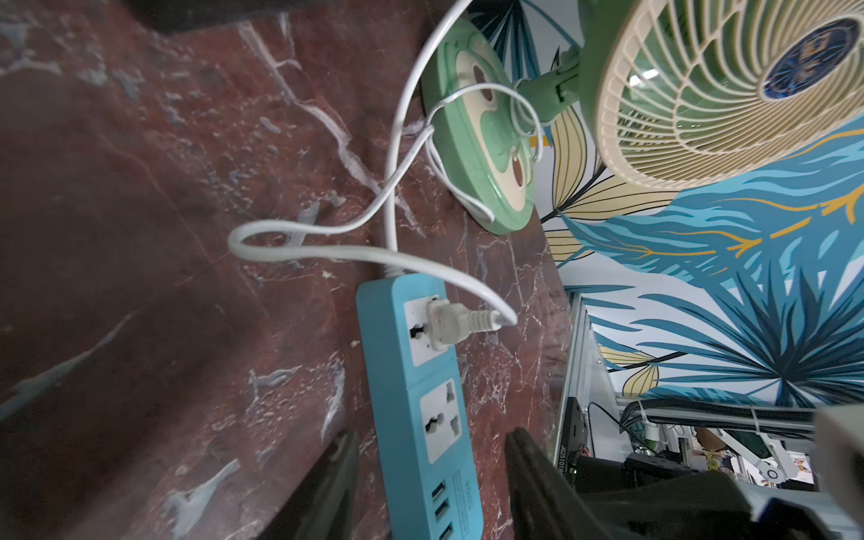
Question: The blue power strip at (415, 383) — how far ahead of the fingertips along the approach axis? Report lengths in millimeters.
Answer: 58 mm from the fingertips.

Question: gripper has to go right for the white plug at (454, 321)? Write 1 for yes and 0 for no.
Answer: 1

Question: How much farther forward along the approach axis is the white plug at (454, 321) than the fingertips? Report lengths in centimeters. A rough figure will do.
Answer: 8 cm ahead.

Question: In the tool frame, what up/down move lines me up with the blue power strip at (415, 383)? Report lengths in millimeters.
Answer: It's 38 mm down.

